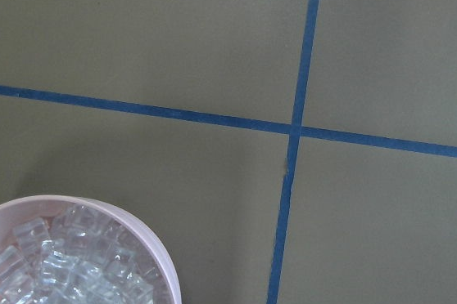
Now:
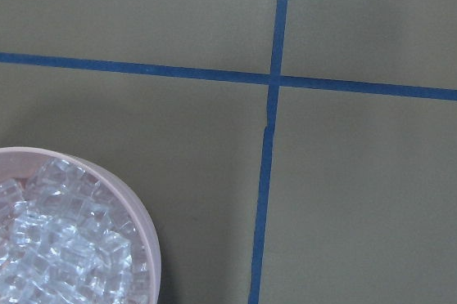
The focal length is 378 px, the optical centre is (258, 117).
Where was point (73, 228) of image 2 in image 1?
[98, 271]
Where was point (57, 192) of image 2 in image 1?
[83, 233]
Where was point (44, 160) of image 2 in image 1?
[74, 204]
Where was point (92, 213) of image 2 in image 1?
[118, 257]
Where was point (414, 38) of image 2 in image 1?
[431, 97]
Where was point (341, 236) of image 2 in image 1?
[353, 285]
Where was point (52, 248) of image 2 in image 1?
[77, 289]
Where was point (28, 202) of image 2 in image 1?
[54, 241]
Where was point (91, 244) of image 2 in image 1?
[115, 288]
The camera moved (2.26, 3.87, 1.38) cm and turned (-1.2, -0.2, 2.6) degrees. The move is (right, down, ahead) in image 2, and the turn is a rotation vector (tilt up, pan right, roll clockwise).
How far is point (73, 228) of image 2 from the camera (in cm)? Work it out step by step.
Match in image 1: (98, 271)
Lens distortion: small
With the camera's turn undone = (98, 271) rotated by (1.2, 0.2, -2.6) degrees = (108, 269)
Parallax in y = 269 - 228 = 41 px
Pixels from centre = 269 - 117 = 152 px
Depth = (focal length * move down - pixels from centre * move ahead) / parallax = (378 * 3.87 - 152 * 1.38) / 41 = (1462.86 - 209.76) / 41 = 1253.1 / 41 = 30.6 cm
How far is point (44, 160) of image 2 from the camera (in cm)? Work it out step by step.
Match in image 1: (74, 204)
Lens distortion: small
With the camera's turn undone = (74, 204) rotated by (1.2, 0.2, -2.6) degrees = (80, 204)
Parallax in y = 204 - 160 = 44 px
Pixels from centre = 204 - 117 = 87 px
Depth = (focal length * move down - pixels from centre * move ahead) / parallax = (378 * 3.87 - 87 * 1.38) / 44 = (1462.86 - 120.06) / 44 = 1342.8 / 44 = 30.5 cm
